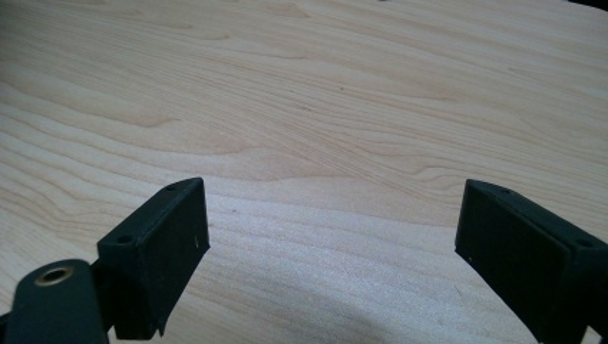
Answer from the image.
Of the two, the point at (x=478, y=27) and the point at (x=471, y=284), which one is farther back?
Options: the point at (x=471, y=284) | the point at (x=478, y=27)
the point at (x=478, y=27)
How far is the point at (x=571, y=131) to the point at (x=471, y=284)?
Options: 3.1 inches | 5.9 inches
5.9 inches
What is the depth value of the point at (x=373, y=265)?
Options: 1.9 inches | 3.3 inches | 5.6 inches
5.6 inches
Please determine whether the point at (x=420, y=301) is closer to the camera than the point at (x=161, y=48).
Options: No | Yes
Yes
dist the point at (x=420, y=301) to the point at (x=161, y=48)?
Options: 18.2 inches | 9.3 inches
9.3 inches
